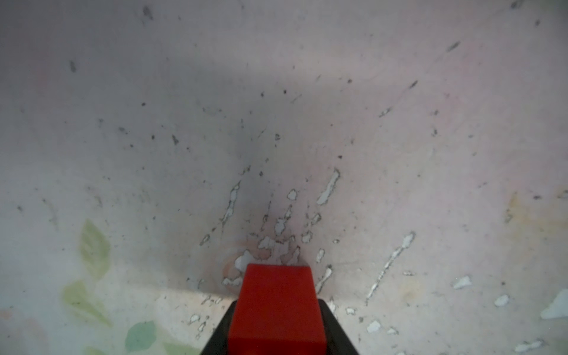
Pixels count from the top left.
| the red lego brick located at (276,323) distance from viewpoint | 0.069 meters |
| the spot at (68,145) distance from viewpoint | 0.088 meters |
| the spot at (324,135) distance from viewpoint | 0.083 meters |
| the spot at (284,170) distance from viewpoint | 0.087 meters |
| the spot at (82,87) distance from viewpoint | 0.082 meters |
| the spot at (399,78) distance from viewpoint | 0.076 meters |
